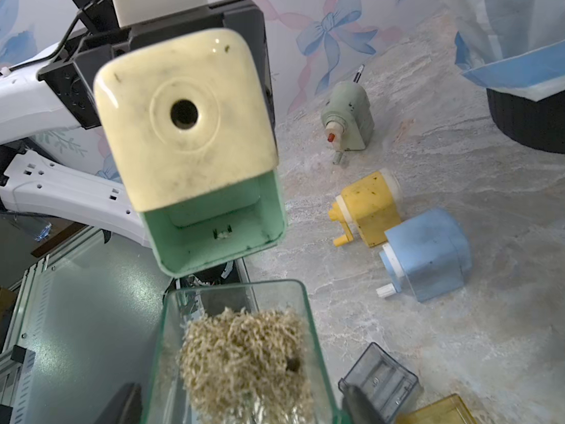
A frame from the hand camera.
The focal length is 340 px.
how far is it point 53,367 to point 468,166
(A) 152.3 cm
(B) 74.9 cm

(B) 74.9 cm

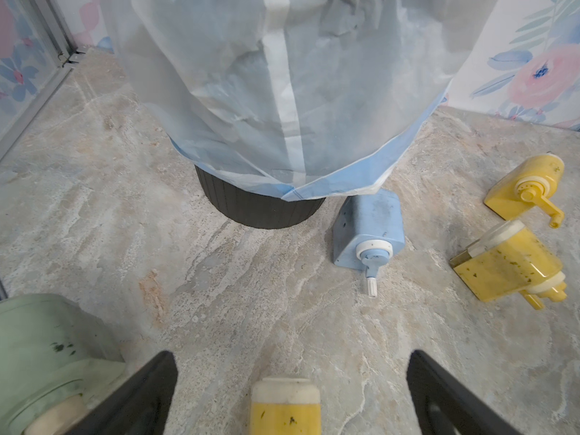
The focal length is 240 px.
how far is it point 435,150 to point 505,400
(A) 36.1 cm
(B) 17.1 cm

(A) 36.1 cm

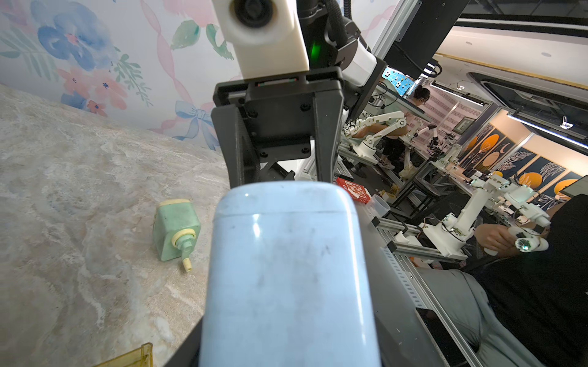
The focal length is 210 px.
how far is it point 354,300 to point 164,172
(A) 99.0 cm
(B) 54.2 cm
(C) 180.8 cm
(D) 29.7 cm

(B) 54.2 cm

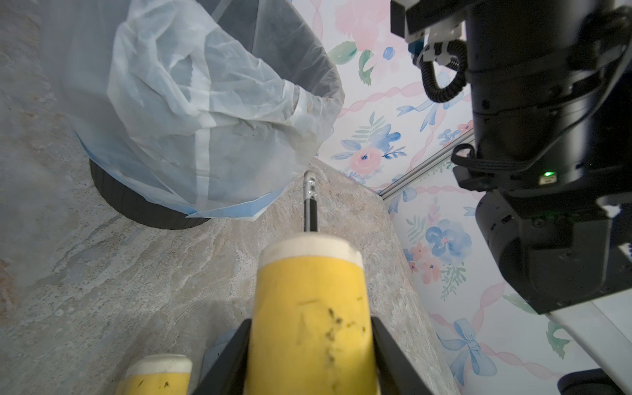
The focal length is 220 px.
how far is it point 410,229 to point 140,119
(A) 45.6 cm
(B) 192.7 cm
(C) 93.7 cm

(C) 93.7 cm

